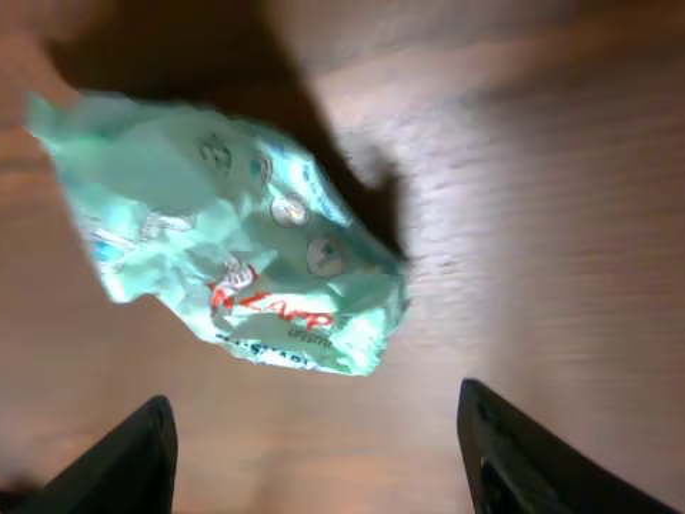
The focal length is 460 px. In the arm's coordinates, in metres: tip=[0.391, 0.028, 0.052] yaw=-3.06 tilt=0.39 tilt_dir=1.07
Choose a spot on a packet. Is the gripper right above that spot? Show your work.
Packet: at (224, 257)
Where the gripper would land: (332, 300)
Gap right in the image ≈ -0.026 m
Gap up in the image ≈ 0.012 m
Image right, in the arm's axes = (cos(yaw), sin(yaw)) = (cos(-3.06), sin(-3.06)) = (-0.997, -0.082)
Image up, in the arm's axes = (-sin(yaw), cos(yaw)) = (0.082, -0.997)
Move = gap right · image right + gap up · image up = -0.026 · (-0.997, -0.082) + 0.012 · (0.082, -0.997) = (0.027, -0.010) m
Goal = tip + move = (0.391, 0.028) + (0.027, -0.010) = (0.418, 0.018) m
Distance to move = √(0.027² + (-0.010)²) = 0.029 m
Lined up (within 0.02 m)? 0.029 ≥ 0.02, so no
